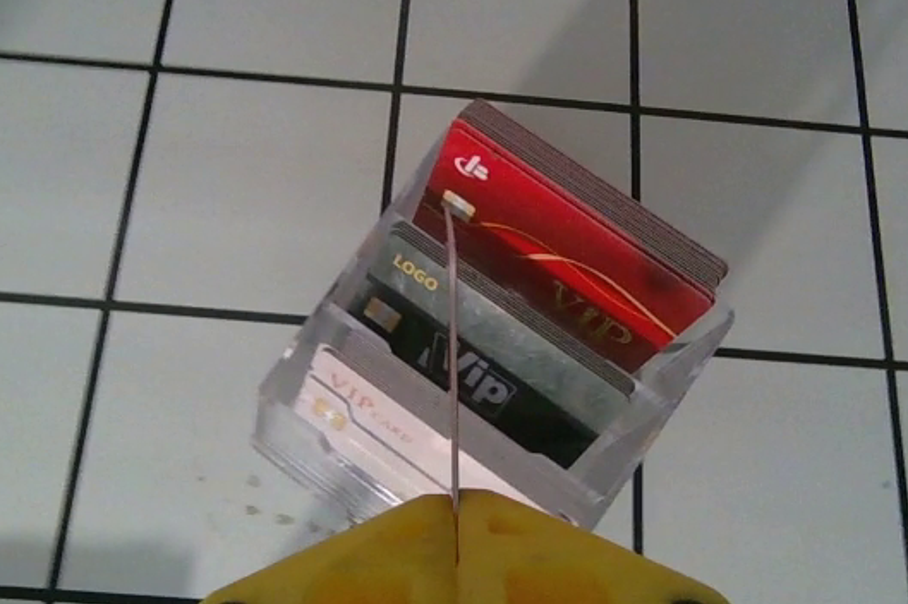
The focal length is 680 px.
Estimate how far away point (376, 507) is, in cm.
22.8
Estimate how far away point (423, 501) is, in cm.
8.5
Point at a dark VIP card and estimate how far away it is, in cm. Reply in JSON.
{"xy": [491, 390], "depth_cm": 20.8}
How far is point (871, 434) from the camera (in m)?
0.253
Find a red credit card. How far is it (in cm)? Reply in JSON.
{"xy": [529, 232], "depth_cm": 19.7}
